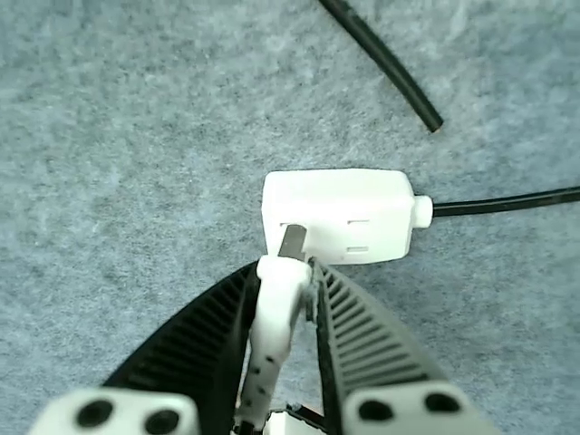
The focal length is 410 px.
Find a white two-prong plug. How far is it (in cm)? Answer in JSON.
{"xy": [274, 313], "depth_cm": 11.5}
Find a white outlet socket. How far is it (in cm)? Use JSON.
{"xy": [340, 217], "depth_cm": 13.2}
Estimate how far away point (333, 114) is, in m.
0.129
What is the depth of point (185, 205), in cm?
15.6
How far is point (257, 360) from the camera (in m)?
0.114
